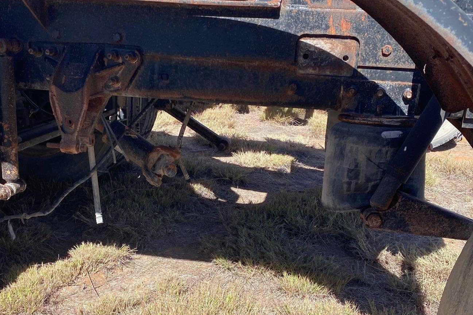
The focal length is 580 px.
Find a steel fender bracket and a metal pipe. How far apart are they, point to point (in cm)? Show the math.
Steel fender bracket: at (419, 218), depth ≈ 162.4 cm
Metal pipe: at (7, 118), depth ≈ 167.0 cm
Gap in the image plane ≈ 120.1 cm
Depth gap = 167.0 − 162.4 = 4.6 cm
Total distance = √(gap in the image plane² + depth gap²) = √(120.1² + 4.6²) = 120.2 cm
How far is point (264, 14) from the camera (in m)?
1.52
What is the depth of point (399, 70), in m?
1.52
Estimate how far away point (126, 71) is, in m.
1.61
